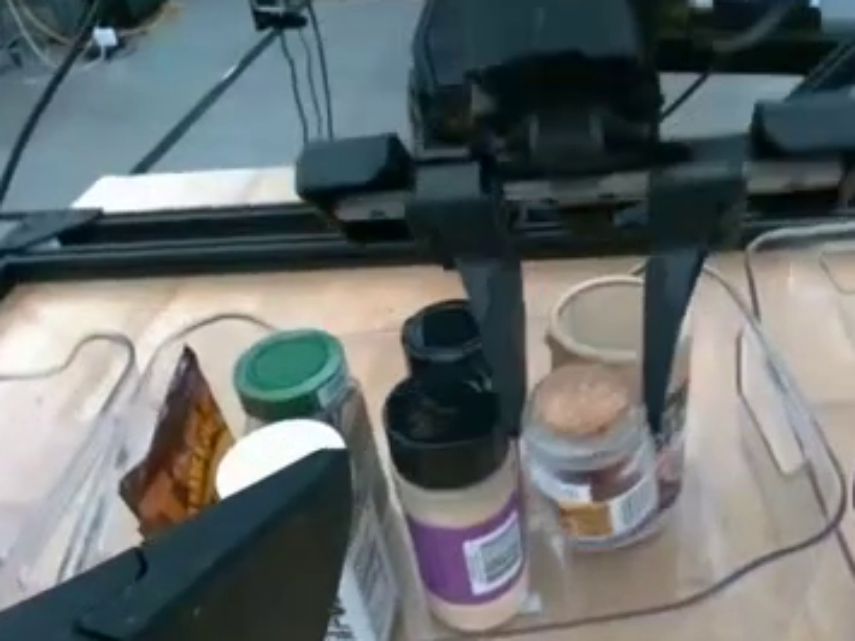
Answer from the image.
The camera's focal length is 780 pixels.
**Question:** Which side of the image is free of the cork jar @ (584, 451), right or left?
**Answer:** left

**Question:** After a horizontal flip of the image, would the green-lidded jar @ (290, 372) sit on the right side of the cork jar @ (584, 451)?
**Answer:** yes

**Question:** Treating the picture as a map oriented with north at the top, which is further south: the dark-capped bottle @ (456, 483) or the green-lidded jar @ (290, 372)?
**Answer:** the dark-capped bottle

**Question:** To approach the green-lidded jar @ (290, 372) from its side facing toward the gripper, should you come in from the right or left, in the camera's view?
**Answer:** right

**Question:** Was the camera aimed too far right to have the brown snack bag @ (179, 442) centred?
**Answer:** yes

